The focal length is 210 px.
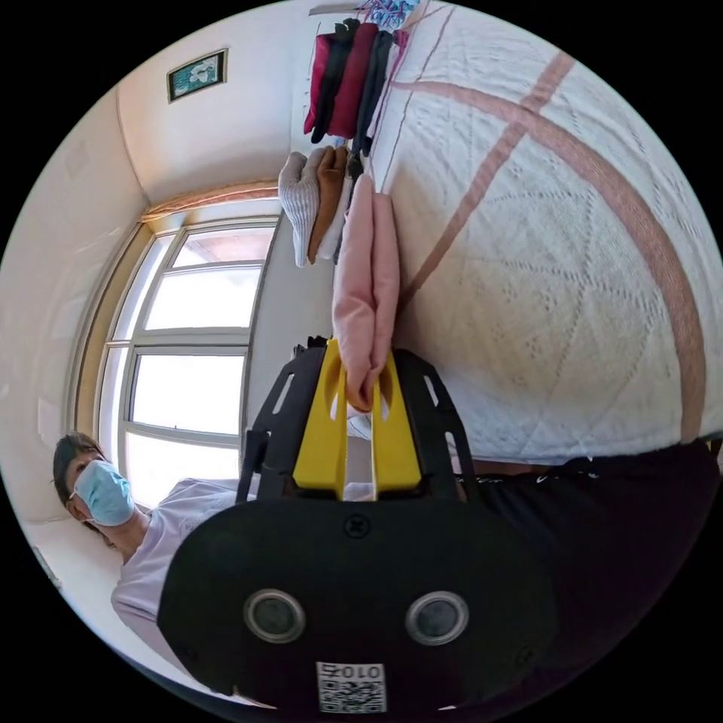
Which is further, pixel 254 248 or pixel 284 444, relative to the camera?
pixel 254 248

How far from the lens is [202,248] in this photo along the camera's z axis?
60.49 inches

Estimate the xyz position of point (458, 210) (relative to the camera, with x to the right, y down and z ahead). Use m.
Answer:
(0.050, -0.084, 0.086)

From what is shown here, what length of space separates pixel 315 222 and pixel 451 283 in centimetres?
61.0

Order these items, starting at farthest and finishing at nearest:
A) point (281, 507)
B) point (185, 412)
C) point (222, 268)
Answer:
point (222, 268) → point (185, 412) → point (281, 507)

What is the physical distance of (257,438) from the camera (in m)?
0.071

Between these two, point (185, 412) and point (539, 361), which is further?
point (185, 412)

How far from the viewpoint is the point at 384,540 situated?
1.66 inches

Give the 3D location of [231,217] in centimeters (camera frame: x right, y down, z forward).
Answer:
(-130.6, -152.0, 153.6)

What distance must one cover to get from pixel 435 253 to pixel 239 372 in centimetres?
154.3

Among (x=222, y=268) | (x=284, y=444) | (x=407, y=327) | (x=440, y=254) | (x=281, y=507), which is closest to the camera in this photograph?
(x=281, y=507)

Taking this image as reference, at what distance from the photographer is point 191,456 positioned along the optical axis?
116.4 centimetres

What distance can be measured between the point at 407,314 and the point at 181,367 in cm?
178.3

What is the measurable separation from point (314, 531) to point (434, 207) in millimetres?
163

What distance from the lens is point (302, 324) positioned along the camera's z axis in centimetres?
129.6

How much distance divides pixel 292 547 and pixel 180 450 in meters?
1.816

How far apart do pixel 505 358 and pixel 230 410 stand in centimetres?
158.9

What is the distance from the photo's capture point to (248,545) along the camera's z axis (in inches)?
1.50

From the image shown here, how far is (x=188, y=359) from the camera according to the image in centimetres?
127.7

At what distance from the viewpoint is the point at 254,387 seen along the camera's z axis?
116.4 cm

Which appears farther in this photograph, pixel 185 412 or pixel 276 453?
pixel 185 412

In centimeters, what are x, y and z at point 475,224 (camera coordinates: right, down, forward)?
(5.3, -6.9, 7.8)

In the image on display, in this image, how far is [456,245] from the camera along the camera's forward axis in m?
0.093
